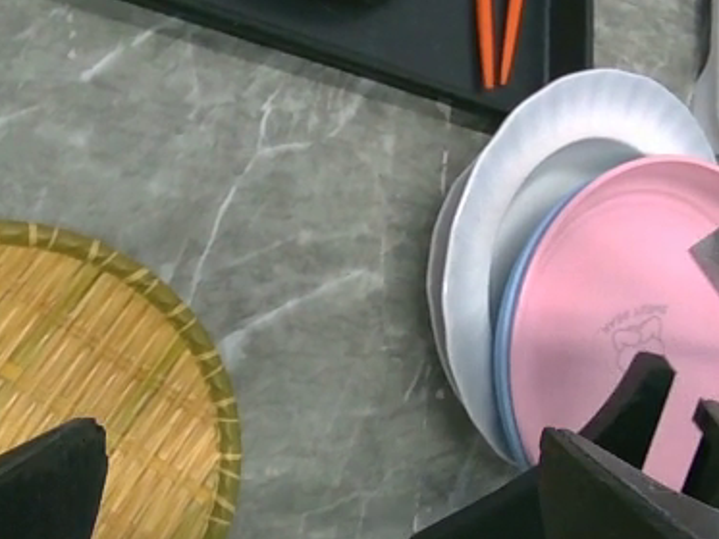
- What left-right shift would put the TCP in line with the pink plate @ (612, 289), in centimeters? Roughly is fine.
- 14 cm right
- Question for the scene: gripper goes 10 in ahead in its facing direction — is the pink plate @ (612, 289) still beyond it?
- Nope
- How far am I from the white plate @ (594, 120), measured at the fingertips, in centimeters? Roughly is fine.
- 28 cm
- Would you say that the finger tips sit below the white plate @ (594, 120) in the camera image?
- Yep
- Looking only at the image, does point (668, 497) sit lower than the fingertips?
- Yep
